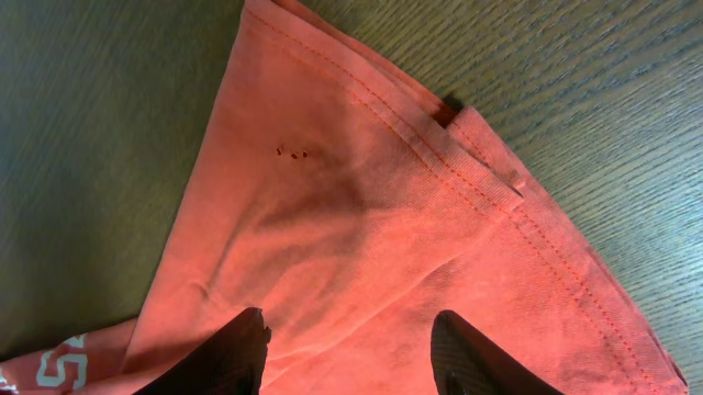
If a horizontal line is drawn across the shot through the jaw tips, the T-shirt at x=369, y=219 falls above it.
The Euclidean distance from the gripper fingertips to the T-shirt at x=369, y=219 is 0.083 m.
